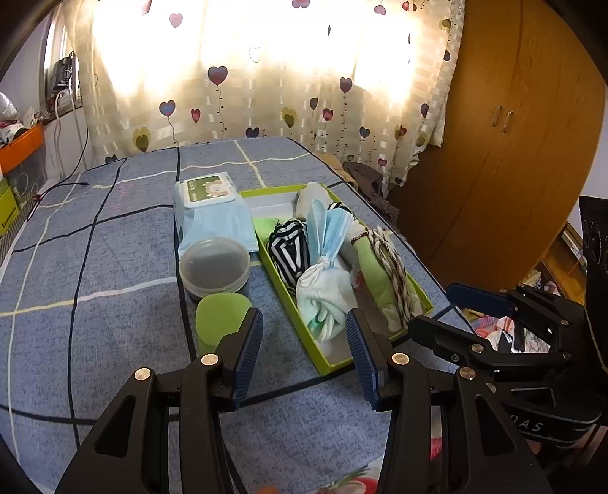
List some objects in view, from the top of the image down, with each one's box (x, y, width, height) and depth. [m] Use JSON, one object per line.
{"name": "blue face mask", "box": [174, 184, 84, 74], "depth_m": 0.260}
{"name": "blue face mask", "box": [307, 199, 46, 67], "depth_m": 0.246}
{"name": "white cloth bundle", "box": [296, 199, 61, 143], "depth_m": 0.212}
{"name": "black white striped cloth", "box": [267, 218, 43, 75], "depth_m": 0.270}
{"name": "clear plastic container", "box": [179, 237, 71, 62], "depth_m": 0.209}
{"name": "green rolled cloth", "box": [353, 237, 49, 95], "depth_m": 0.231}
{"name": "green plastic container", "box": [196, 293, 56, 62], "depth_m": 0.171}

